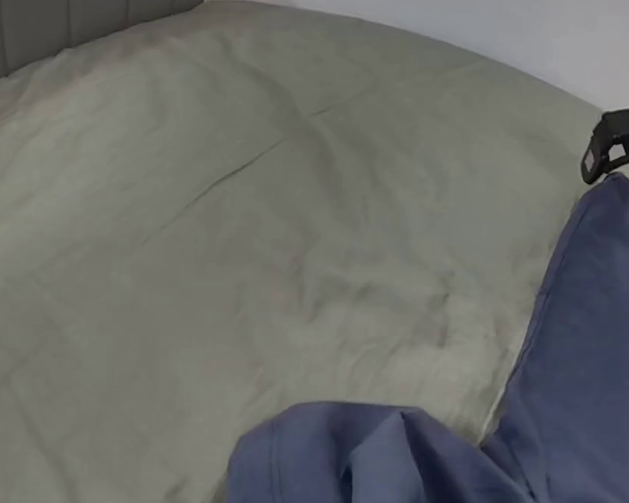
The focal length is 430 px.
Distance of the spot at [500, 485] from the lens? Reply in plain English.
About 15.6 centimetres.
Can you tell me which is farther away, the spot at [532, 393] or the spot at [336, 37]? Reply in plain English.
That would be the spot at [336, 37].
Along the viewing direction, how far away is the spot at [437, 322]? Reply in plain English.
Somewhere near 25.1 centimetres.
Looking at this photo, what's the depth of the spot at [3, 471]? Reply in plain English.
Somewhere near 15.2 centimetres.
